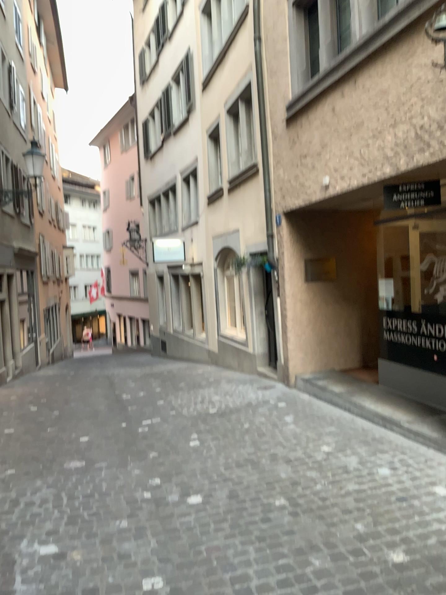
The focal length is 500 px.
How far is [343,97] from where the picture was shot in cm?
500

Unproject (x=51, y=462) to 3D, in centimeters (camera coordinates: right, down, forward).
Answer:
(-157, 152, 454)

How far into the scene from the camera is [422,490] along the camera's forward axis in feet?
11.4

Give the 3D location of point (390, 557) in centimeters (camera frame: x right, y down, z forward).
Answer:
(90, 141, 269)

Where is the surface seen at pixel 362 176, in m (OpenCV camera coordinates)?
(1.36, -1.17, 4.89)

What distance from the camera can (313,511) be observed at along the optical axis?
3.30 m

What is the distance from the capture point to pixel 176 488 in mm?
3867

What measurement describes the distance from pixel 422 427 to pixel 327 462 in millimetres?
1197

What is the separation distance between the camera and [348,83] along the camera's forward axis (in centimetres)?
493

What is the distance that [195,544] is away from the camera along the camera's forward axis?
3016 mm

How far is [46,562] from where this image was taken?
2850mm

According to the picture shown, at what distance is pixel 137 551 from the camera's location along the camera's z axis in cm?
296

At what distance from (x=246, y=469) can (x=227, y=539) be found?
43.4 inches

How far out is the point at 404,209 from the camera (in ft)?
16.0

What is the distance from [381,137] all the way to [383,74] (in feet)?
1.78
